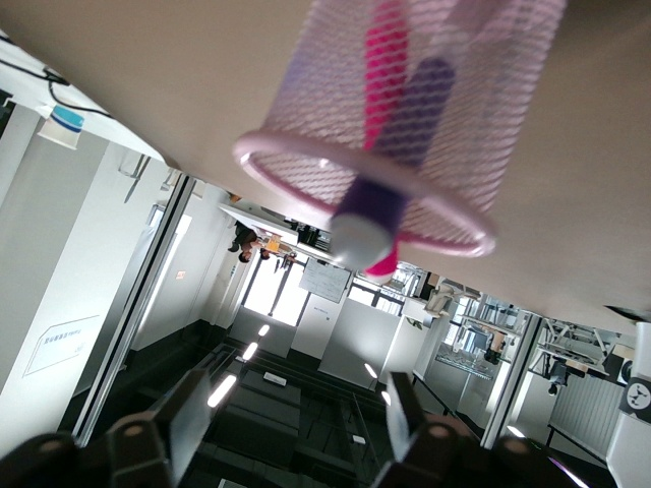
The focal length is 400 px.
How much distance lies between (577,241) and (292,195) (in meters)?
0.335

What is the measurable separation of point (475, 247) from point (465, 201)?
0.035 metres

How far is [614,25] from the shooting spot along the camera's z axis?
0.133m

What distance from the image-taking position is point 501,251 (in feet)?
1.773

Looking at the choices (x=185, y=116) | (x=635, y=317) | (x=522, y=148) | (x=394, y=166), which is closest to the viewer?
(x=394, y=166)

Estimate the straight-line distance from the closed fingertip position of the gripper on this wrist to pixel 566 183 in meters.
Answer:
0.222

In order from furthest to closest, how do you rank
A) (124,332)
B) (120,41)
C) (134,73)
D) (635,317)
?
(124,332), (635,317), (134,73), (120,41)

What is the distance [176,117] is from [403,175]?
50.7 cm

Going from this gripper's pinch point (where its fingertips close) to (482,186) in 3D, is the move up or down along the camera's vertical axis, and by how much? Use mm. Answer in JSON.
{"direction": "up", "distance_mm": 75}

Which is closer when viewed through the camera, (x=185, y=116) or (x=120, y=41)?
(x=120, y=41)

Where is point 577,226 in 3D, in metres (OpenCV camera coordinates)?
(0.213, -0.017, 0.334)

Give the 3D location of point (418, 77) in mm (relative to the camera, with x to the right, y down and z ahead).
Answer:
(22, -41, 95)

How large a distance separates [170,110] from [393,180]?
485mm

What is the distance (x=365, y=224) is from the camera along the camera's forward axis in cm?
9.4

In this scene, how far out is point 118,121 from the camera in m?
0.720

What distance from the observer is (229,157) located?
63.8 centimetres

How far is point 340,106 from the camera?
0.324ft

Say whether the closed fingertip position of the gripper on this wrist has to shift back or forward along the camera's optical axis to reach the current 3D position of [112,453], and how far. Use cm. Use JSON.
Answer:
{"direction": "back", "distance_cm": 5.9}

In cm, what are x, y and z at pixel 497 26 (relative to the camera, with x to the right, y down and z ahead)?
(4.3, -5.5, 9.8)

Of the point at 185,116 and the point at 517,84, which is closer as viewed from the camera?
the point at 517,84

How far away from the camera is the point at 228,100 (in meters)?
0.371

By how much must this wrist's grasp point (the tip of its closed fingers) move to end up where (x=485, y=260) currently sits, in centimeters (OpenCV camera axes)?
(27.0, -3.5, 48.2)

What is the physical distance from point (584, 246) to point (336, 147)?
380mm

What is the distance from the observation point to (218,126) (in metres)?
0.480

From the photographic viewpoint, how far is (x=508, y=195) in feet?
1.080
